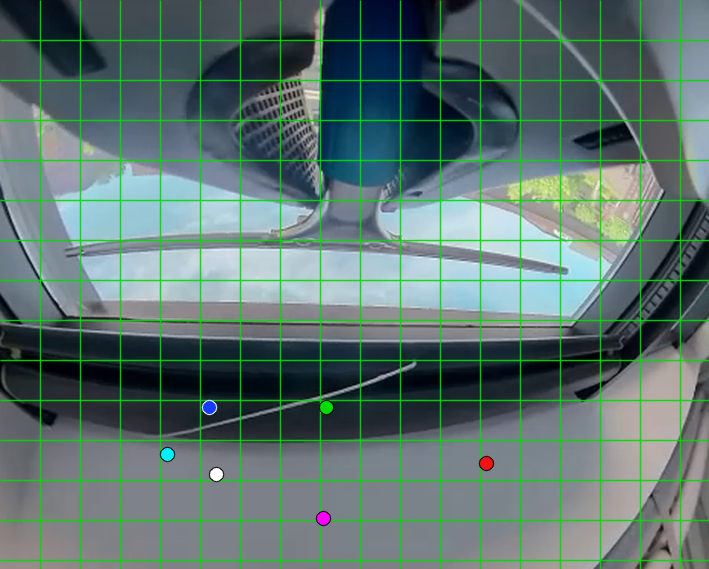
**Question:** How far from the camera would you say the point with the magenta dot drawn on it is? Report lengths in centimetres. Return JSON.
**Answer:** {"answer_cm": 12.2}

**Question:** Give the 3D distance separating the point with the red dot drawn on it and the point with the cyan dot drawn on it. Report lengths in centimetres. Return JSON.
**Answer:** {"answer_cm": 31.1}

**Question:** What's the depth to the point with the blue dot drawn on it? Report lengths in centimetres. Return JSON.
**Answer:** {"answer_cm": 12.1}

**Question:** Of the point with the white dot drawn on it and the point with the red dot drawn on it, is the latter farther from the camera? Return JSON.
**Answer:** {"answer": true}

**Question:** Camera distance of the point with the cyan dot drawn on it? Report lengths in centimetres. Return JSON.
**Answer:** {"answer_cm": 13.0}

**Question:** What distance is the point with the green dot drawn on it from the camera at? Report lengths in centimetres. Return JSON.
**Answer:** {"answer_cm": 13.8}

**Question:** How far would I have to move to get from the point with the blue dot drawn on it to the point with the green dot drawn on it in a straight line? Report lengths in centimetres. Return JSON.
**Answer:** {"answer_cm": 7.9}

